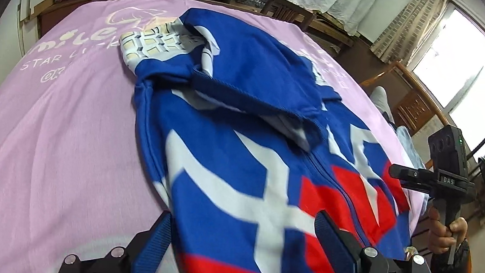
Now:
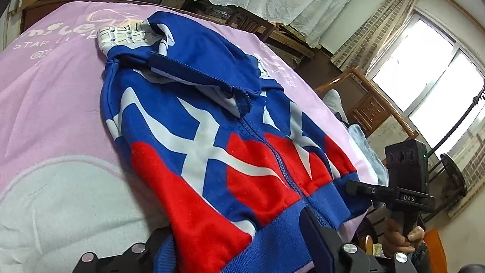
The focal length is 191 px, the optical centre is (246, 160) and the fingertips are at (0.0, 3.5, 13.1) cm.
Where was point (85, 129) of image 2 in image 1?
[123, 195]
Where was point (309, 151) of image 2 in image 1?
[376, 188]
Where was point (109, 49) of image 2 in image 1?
[137, 64]
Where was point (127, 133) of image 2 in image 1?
[182, 208]
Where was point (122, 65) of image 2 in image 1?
[157, 87]
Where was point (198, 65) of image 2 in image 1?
[256, 84]
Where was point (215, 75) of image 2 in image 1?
[277, 96]
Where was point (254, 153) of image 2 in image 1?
[328, 204]
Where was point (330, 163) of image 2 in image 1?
[394, 200]
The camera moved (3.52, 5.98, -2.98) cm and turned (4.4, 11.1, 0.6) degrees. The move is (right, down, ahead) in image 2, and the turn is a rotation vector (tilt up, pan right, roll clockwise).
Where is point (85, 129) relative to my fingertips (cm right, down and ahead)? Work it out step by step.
Same point in image 1: (123, 195)
Lens distortion: too large to triangulate
Depth by eye ≈ 11.5 cm
Right of the camera ≈ -13.4 cm
Down from the camera ≈ -2.6 cm
Offset = (right, down, depth) - fingertips = (-13.4, -2.6, 11.5) - (0.0, 3.5, 13.1) = (-13.4, -6.1, -1.6) cm
Between the fingers? no
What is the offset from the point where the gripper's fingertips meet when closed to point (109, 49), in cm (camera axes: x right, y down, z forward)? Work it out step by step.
Same point in image 1: (137, 64)
Lens distortion: too large to triangulate
Depth by eye ≈ 17.6 cm
Right of the camera ≈ -18.7 cm
Down from the camera ≈ -15.2 cm
Offset = (right, down, depth) - fingertips = (-18.7, -15.2, 17.6) - (0.0, 3.5, 13.1) = (-18.7, -18.7, 4.5) cm
Between the fingers? no
